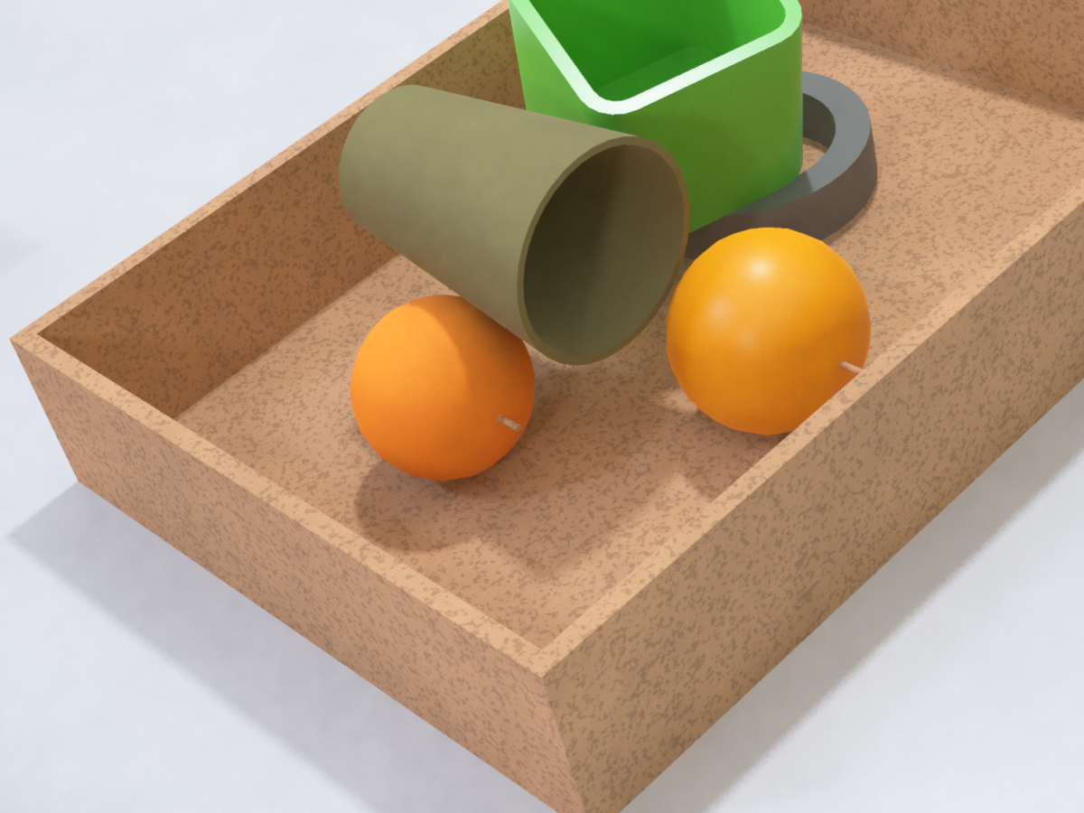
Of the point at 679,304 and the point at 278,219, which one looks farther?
the point at 278,219

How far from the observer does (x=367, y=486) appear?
0.84 metres

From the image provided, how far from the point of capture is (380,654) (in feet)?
2.43

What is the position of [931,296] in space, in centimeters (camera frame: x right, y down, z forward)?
(15.0, -4.2, 85.4)

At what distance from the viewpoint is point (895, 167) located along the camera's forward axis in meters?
0.92

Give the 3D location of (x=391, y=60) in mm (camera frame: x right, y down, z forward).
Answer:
(-74, -170, 1087)

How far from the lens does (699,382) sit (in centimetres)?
78.2

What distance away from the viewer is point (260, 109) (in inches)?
42.48

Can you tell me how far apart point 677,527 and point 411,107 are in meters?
0.18

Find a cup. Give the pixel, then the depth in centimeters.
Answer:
(490, 200), 76.1 centimeters

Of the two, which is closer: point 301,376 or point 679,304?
point 679,304

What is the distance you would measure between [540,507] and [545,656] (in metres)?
0.16

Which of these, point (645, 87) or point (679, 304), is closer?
point (679, 304)

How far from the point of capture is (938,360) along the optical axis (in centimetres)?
73.3

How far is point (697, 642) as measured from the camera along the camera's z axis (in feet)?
2.28

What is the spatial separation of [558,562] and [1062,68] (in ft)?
1.03

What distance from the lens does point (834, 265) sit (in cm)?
78.0

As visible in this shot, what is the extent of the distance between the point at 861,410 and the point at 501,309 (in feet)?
0.44
